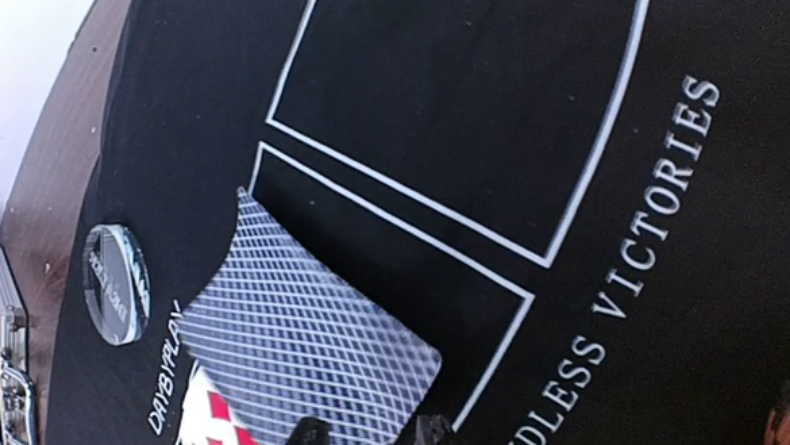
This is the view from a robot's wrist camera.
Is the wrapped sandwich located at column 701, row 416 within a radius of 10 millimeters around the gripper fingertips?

no wrapped sandwich visible

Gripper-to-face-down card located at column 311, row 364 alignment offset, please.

left: 15 millimeters, then up: 2 millimeters

